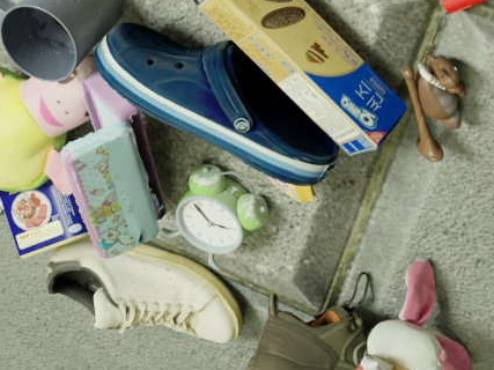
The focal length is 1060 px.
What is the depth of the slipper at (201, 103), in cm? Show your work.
Edge pixels: (104, 37), (338, 156)
True size across the line of sight ≈ 25.0 cm
Apparent size = √((338 − 104)² + (156 − 37)²) = 263 px
Distance = focal length × true size / apparent size = 1060 × 25.0 / 263 = 100.8 cm
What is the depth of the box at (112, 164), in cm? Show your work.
Edge pixels: (82, 79), (132, 249)
True size across the line of sight ≈ 18.1 cm
Apparent size = √((132 − 82)² + (249 − 79)²) = 177 px
Distance = focal length × true size / apparent size = 1060 × 18.1 / 177 = 108.4 cm
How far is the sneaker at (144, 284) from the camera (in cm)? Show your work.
Edge pixels: (48, 281), (239, 302)
True size across the line of sight ≈ 22.1 cm
Apparent size = √((239 − 48)² + (302 − 281)²) = 192 px
Distance = focal length × true size / apparent size = 1060 × 22.1 / 192 = 122.0 cm
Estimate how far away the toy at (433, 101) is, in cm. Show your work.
Edge pixels: (421, 63), (441, 160)
True size across the line of sight ≈ 8.9 cm
Apparent size = √((441 − 421)² + (160 − 63)²) = 99 px
Distance = focal length × true size / apparent size = 1060 × 8.9 / 99 = 95.3 cm
